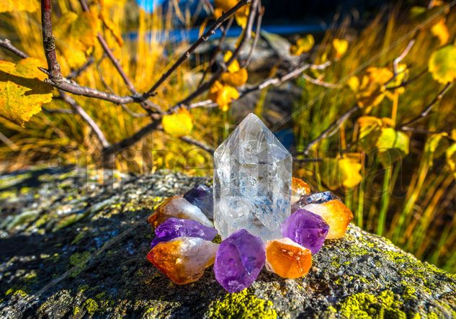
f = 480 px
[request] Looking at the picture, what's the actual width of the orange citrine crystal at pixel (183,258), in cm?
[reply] 2.7 cm
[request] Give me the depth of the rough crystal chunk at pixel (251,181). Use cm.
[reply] 29.5 cm
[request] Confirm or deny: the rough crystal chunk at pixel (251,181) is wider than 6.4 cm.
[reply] no
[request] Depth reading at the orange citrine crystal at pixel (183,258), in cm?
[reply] 27.8 cm
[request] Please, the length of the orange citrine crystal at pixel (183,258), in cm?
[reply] 3.8 cm
